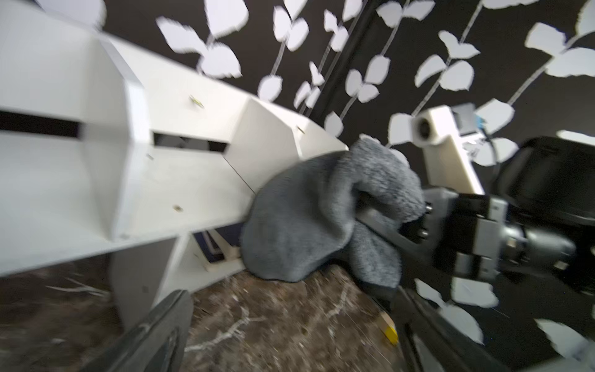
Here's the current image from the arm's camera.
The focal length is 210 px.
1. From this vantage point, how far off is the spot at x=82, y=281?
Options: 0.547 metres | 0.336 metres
0.336 metres
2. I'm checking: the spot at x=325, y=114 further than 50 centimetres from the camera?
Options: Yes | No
Yes
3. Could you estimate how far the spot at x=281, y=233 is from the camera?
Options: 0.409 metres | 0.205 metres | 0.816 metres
0.205 metres
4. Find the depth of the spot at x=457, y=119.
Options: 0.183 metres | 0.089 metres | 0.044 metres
0.183 metres
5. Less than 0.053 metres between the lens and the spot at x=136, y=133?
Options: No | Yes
No
